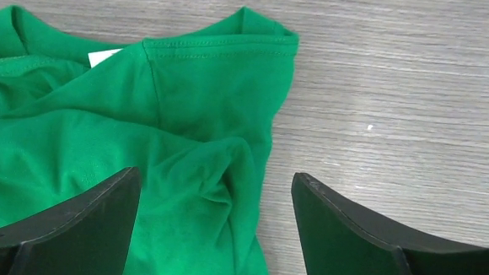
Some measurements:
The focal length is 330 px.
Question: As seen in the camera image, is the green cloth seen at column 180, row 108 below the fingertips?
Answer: No.

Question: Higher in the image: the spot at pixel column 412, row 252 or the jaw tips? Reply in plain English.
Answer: In the image, the jaw tips appear higher than the spot at pixel column 412, row 252.

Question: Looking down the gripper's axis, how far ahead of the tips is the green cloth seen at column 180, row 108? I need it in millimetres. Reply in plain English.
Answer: The remaining forward travel before the fingers are even with the green cloth seen at column 180, row 108 is 67 mm.

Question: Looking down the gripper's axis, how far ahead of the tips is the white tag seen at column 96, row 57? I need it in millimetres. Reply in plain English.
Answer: The remaining forward travel before the fingers are even with the white tag seen at column 96, row 57 is 89 mm.

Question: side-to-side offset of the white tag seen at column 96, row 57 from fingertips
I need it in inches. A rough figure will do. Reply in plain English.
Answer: Measured sideways from the fingers, the position of the white tag seen at column 96, row 57 is 3 in left.

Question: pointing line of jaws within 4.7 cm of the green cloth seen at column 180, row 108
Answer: Yes

